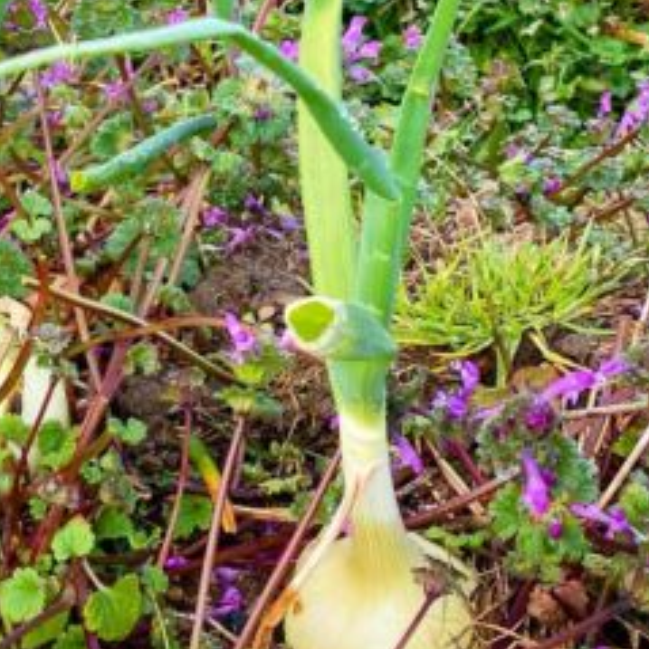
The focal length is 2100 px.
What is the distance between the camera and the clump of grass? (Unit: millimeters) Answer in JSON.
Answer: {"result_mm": 1085}
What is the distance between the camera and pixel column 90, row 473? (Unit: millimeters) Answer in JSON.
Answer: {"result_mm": 956}
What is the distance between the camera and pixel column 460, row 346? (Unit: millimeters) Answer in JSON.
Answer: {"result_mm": 1077}
